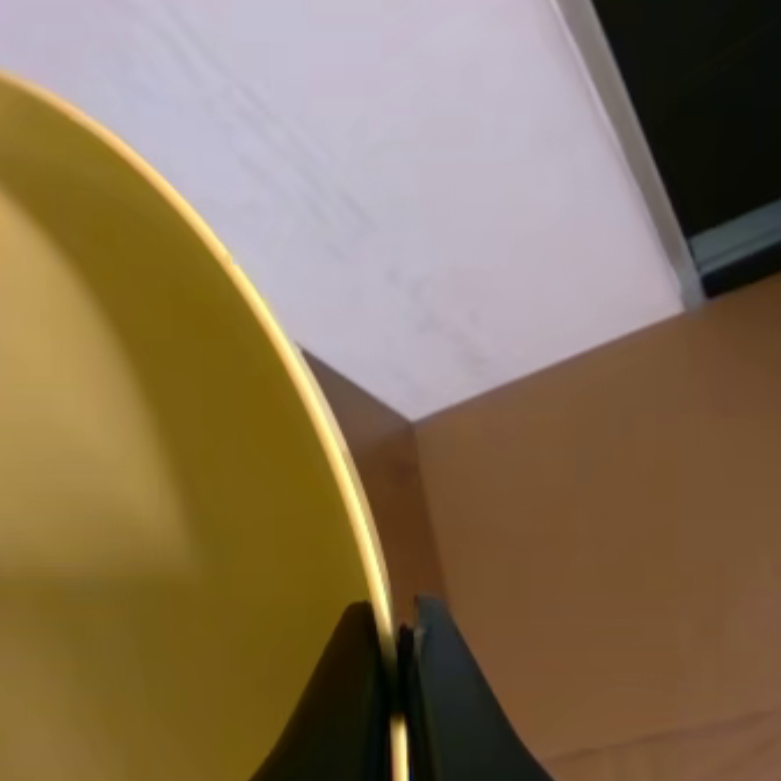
aim check on the yellow plate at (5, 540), tolerance 4.5 cm
Yes or no?
no
In gripper-forward terms, how far away is the yellow plate from the tips? Round it.
about 4 cm
